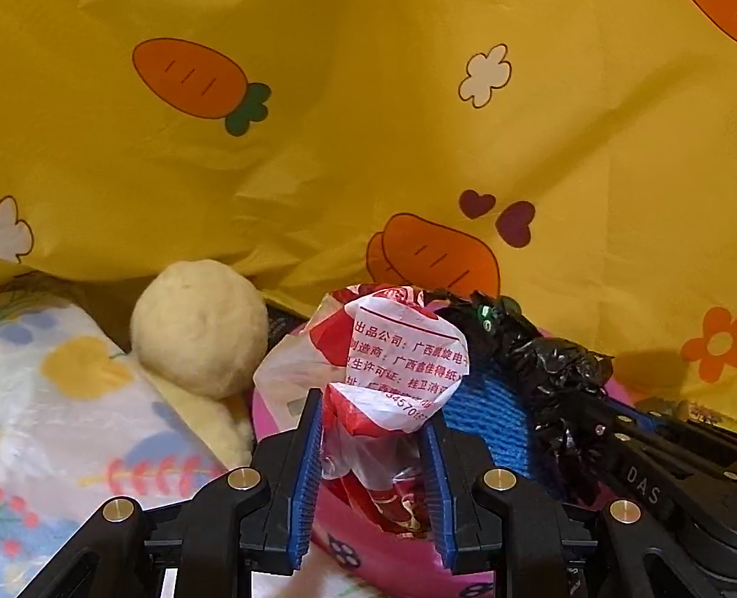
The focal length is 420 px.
Q1. Report the depth value at the spot at (462,550). Use meters. Digits only.
A1. 0.063

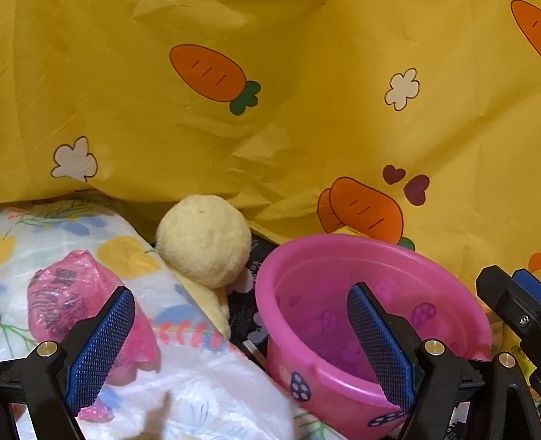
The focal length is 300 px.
Q2. Report the depth value at the spot at (160,399). Use meters. Digits only.
A2. 0.188

